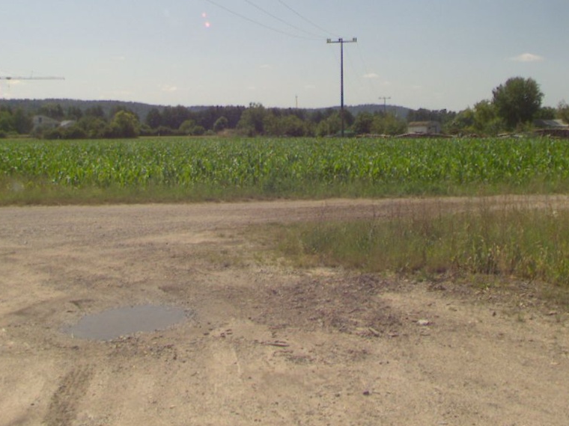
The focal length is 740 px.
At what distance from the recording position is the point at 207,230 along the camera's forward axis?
38.2 feet

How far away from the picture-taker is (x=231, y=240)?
34.9ft

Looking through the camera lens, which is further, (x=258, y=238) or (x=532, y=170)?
(x=532, y=170)

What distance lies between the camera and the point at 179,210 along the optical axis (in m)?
14.0

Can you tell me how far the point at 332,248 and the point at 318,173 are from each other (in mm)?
9487

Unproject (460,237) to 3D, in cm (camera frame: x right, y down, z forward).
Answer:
(199, 25, 856)

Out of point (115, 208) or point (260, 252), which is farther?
point (115, 208)

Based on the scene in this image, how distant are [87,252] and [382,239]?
3.71 m

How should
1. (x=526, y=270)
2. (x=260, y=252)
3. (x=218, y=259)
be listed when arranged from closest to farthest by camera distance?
(x=526, y=270) < (x=218, y=259) < (x=260, y=252)

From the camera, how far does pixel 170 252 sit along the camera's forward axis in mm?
9401

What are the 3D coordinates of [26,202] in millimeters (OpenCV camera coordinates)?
(-5255, -211, 14738)

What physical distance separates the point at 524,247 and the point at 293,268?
98.3 inches

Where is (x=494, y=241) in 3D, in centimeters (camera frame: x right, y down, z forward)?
(234, 29, 845)

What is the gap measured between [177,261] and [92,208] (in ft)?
19.5

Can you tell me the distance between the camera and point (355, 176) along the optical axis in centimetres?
1827

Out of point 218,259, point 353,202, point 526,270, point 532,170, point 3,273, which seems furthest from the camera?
point 532,170

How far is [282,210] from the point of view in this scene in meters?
14.0

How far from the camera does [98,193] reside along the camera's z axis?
15.3 meters

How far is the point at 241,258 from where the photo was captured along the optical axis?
9.00 m

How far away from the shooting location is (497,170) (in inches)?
809

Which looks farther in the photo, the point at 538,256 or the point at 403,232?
the point at 403,232

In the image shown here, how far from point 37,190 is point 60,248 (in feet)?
22.5

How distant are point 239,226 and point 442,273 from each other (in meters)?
4.94
